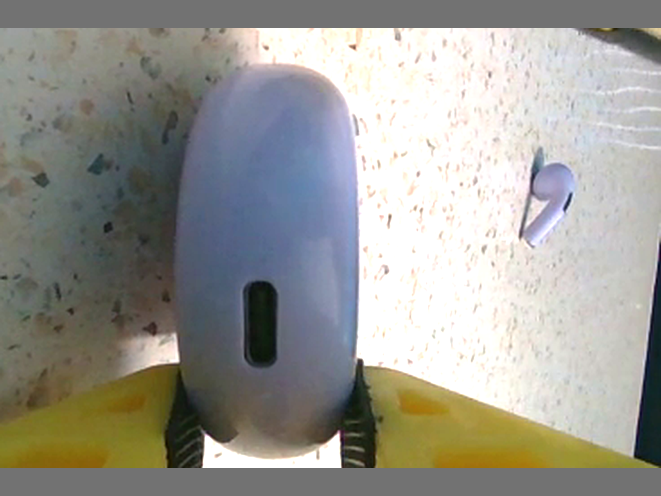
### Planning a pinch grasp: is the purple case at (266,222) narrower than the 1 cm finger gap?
No

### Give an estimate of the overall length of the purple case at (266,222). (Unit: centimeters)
4.5 cm

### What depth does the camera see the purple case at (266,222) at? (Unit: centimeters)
7.3 cm

